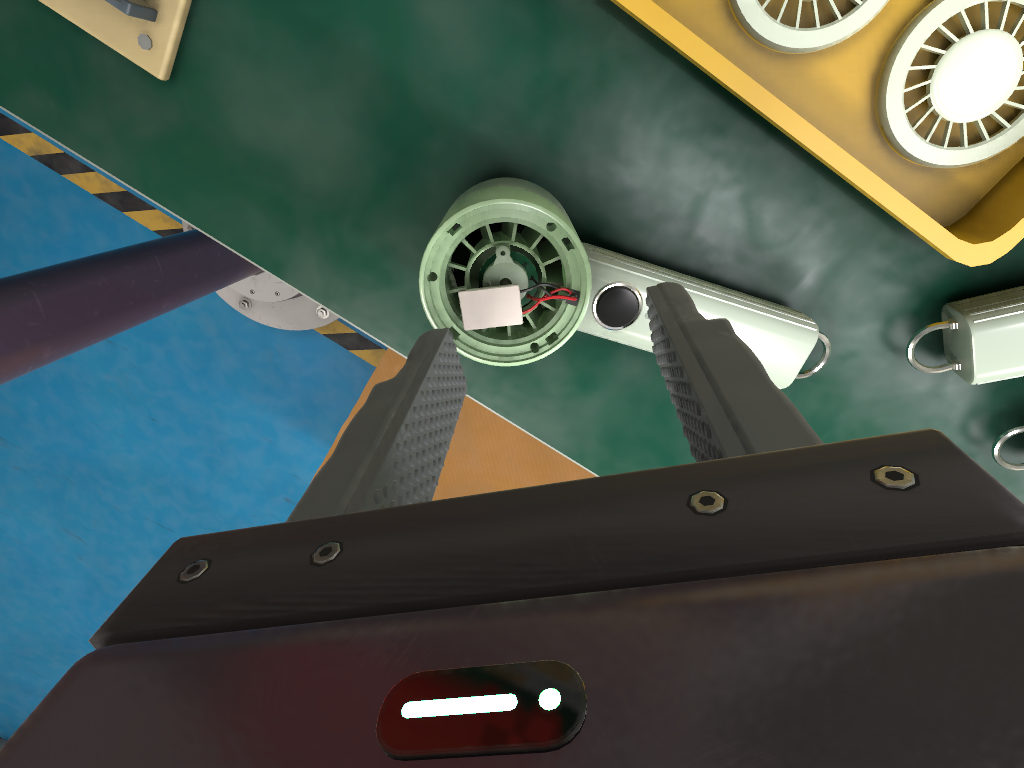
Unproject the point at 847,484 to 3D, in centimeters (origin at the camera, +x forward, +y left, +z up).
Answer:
(6.3, -3.9, -1.2)

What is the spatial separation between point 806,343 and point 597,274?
0.308 feet

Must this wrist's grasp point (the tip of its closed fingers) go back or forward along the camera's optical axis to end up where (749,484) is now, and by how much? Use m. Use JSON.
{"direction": "back", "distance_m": 0.117}

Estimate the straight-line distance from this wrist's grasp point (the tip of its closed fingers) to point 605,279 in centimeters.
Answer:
4.8

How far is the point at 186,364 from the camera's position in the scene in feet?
3.88

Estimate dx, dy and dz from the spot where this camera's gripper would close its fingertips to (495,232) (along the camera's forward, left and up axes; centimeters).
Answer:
(2.7, 2.0, 4.4)

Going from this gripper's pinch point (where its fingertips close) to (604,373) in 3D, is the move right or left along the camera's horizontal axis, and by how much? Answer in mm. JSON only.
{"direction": "right", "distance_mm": 33}

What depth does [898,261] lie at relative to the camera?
23.8cm

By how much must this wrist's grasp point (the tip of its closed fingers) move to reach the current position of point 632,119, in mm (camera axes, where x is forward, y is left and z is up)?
(42, -36, 95)

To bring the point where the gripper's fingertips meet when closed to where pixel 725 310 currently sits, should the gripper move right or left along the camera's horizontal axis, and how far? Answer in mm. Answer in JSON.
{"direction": "right", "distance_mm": 73}

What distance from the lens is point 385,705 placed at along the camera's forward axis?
2.00 inches

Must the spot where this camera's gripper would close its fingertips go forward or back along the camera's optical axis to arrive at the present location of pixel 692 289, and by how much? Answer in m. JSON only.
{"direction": "forward", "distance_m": 0.037}

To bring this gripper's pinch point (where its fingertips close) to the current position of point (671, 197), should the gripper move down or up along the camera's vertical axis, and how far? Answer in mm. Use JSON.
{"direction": "up", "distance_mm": 66}

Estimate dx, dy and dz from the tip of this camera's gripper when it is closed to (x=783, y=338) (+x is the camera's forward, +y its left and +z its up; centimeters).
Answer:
(4.3, -9.9, 0.4)

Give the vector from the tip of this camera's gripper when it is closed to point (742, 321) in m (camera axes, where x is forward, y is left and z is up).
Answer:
(0.040, -0.081, 0.011)

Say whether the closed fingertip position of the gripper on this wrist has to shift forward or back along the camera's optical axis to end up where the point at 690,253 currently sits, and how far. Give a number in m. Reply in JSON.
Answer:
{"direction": "forward", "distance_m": 0.062}

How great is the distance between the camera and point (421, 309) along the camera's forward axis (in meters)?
0.27

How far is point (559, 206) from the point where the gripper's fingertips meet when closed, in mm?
66
